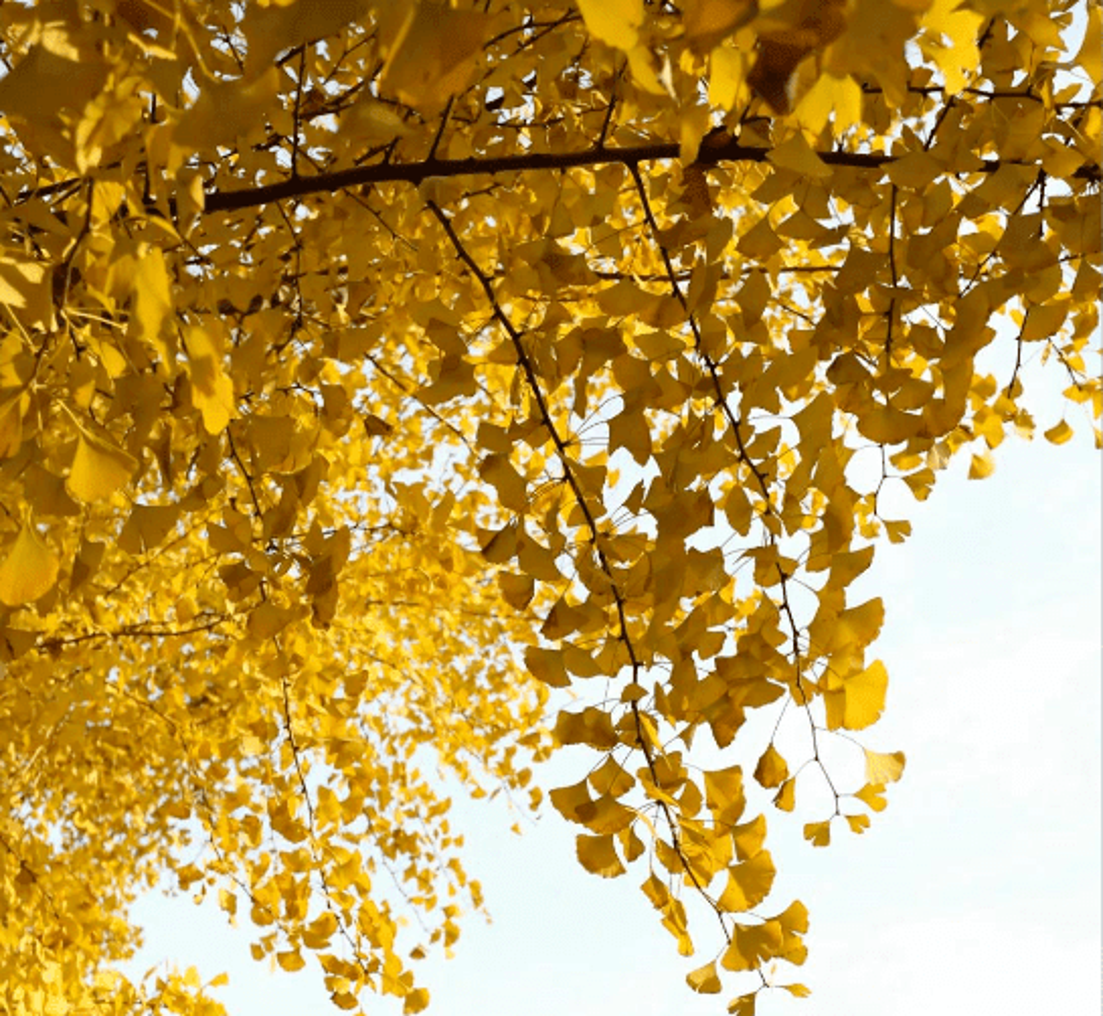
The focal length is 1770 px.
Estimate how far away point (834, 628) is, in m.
1.76
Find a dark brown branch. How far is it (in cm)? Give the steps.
Pixel: (533, 162)
Endpoints: (211, 193), (1097, 168)
Size in pixels = sqrt((1097 - 211)^2 + (193 - 168)^2) = 886 px
Physical size: about 92.9 cm
Depth = focal length * physical size / size in pixels = 1770 * 92.9 / 886 = 185.6 cm
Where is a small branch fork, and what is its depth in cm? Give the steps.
Pixel: (591, 535)
Endpoints: (440, 207), (725, 936)
Size in pixels = sqrt((725 - 440)^2 + (936 - 207)^2) = 783 px
Physical size: about 81.5 cm
Depth = focal length * physical size / size in pixels = 1770 * 81.5 / 783 = 184.2 cm
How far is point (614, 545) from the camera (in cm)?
188.6
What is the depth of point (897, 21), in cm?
115.1
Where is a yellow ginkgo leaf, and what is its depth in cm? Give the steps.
Pixel: (98, 470)
Endpoints: (69, 492), (122, 450)
Size in pixels = sqrt((122 - 69)^2 + (492 - 450)^2) = 68 px
Physical size: about 5.7 cm
Depth = focal length * physical size / size in pixels = 1770 * 5.7 / 68 = 148.4 cm
